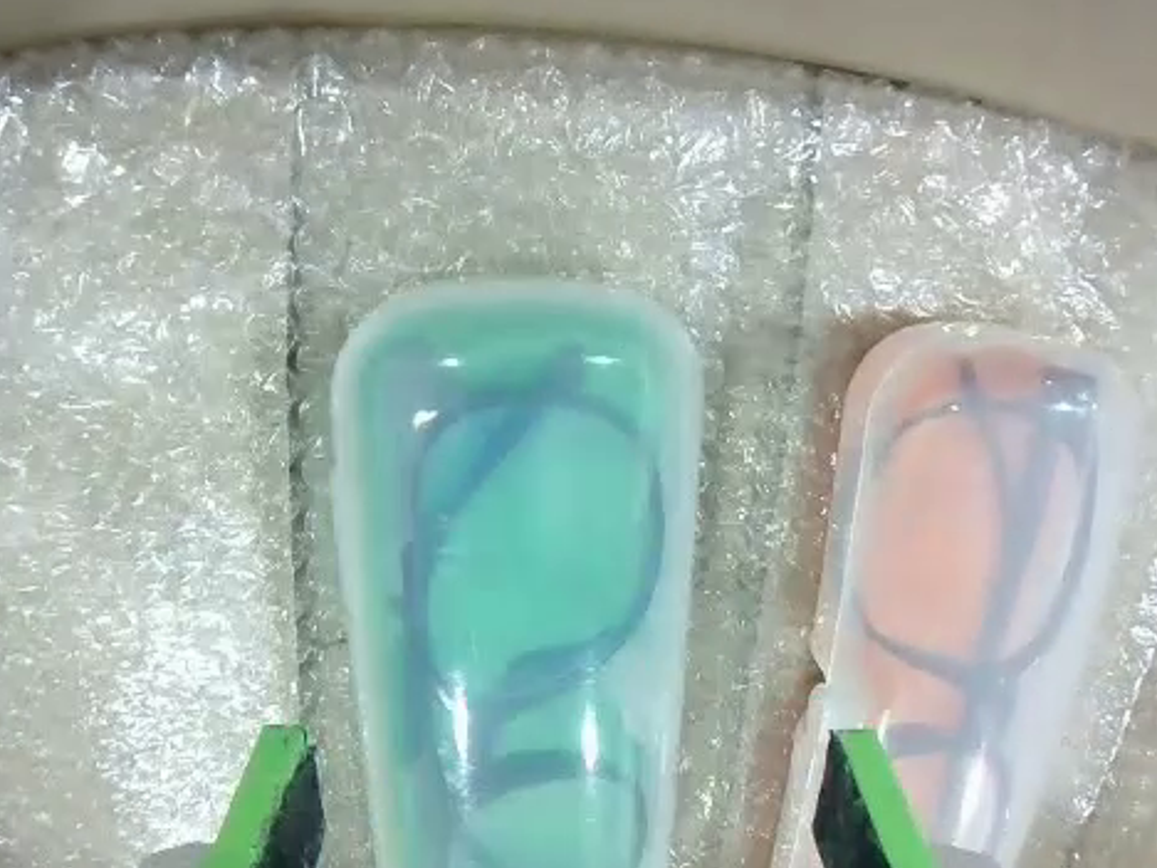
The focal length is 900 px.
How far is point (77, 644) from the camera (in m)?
0.167
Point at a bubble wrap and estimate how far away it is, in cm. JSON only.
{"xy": [67, 485], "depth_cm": 15.6}
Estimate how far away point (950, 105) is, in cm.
15.3
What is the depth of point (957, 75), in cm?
13.6
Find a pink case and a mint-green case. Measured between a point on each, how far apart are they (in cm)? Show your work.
Pink case: at (985, 587), depth ≈ 17.0 cm
Mint-green case: at (512, 639), depth ≈ 16.3 cm
Offset across the image ≈ 9.5 cm
Depth offset = 17.0 - 16.3 = 0.7 cm
Total distance = √(offset across the image² + depth offset²) = √(9.5² + 0.7²) = 9.5 cm
